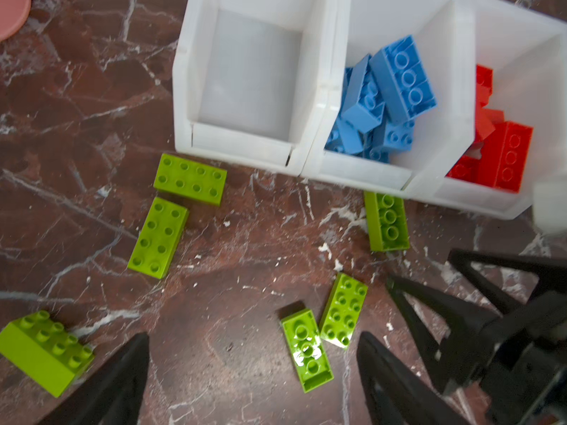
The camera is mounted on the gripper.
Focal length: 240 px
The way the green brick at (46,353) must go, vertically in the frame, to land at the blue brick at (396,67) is up.
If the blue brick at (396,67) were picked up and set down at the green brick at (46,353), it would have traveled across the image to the left.
